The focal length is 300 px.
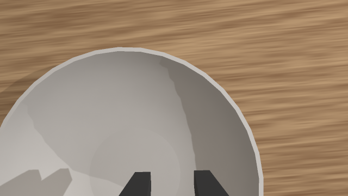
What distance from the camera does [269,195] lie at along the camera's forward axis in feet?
0.845

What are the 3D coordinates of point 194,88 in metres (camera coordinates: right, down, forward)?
(0.016, -0.008, 0.234)

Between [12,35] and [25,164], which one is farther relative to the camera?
[12,35]

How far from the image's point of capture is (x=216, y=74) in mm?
271

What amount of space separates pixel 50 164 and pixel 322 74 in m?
0.246

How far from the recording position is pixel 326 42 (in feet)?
0.887

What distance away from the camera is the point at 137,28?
0.279 metres

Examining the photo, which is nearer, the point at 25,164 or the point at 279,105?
the point at 25,164

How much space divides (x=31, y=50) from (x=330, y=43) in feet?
0.894

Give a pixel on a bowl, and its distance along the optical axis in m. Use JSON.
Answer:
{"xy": [125, 129], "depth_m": 0.265}

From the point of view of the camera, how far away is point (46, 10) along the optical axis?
11.23 inches

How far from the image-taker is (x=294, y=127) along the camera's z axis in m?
0.263

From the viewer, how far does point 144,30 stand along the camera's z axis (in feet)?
0.915

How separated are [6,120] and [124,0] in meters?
0.146

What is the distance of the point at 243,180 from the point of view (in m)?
0.223

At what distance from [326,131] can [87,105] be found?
206 millimetres

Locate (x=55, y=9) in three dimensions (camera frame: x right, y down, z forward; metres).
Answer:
(-0.111, -0.084, 0.285)
